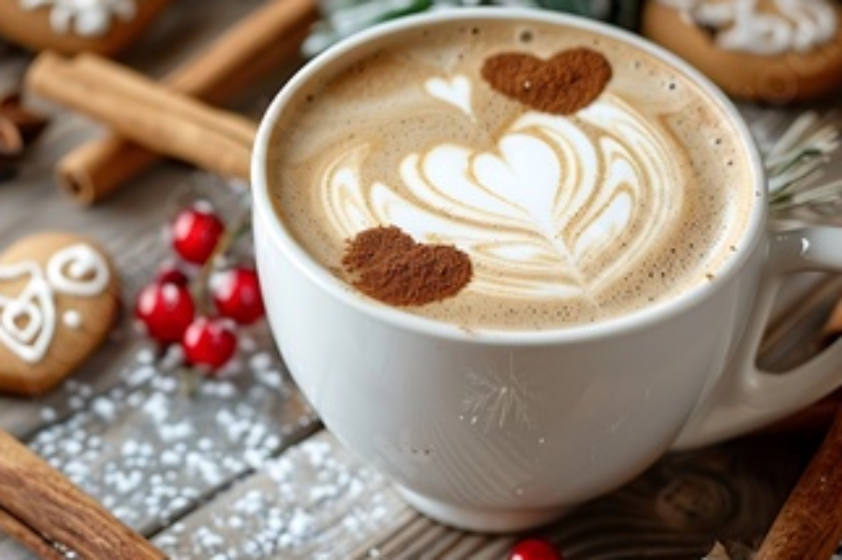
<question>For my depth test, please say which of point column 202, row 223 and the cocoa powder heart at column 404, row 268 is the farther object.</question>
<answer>point column 202, row 223</answer>
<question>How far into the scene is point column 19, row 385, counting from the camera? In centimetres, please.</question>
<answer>~56.8 centimetres</answer>
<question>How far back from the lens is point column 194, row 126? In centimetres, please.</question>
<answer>~60.1 centimetres</answer>
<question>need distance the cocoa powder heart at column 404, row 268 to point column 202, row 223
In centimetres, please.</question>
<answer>~11.0 centimetres</answer>
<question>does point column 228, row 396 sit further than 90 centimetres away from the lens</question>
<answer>nope</answer>
